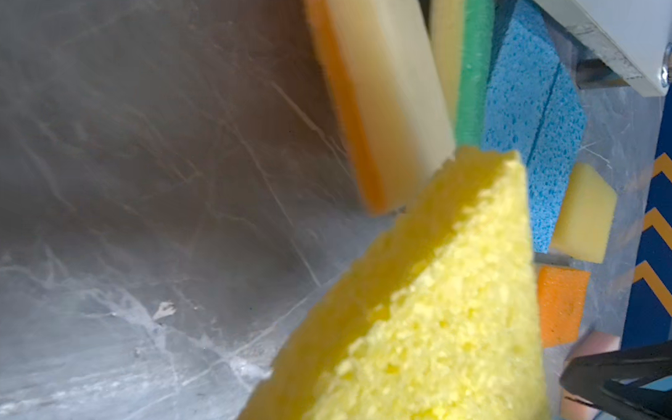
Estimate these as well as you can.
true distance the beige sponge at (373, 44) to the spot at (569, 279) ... 314 millimeters
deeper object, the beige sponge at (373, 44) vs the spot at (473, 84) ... the spot at (473, 84)
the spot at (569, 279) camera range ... 369 millimeters
